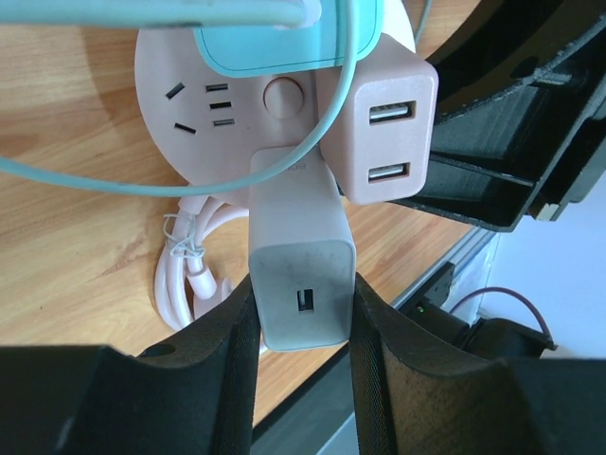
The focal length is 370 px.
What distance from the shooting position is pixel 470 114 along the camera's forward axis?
0.451ft

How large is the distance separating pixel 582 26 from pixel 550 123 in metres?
0.03

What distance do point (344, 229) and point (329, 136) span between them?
32 millimetres

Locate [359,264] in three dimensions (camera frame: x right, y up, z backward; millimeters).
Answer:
(44, -31, -329)

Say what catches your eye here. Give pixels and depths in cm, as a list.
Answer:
- teal plug (284, 39): 9.7 cm
- round pink socket (181, 133): 14.5 cm
- pink two-port adapter (383, 124): 10.4 cm

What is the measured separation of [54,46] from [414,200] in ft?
0.47

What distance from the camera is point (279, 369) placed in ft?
0.98

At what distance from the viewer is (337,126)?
0.11 meters

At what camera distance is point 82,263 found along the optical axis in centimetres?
15.4

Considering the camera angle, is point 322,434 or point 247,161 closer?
point 247,161

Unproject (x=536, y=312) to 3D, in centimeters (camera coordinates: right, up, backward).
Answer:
(27.6, -10.0, -44.5)

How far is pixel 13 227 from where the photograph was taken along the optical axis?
13.1cm

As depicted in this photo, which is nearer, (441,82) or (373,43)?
(373,43)

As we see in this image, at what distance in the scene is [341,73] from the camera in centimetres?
9.8

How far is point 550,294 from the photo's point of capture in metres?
0.65

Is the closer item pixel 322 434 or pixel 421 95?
pixel 421 95

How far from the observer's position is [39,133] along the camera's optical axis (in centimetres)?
12.6

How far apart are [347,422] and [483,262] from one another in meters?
0.37
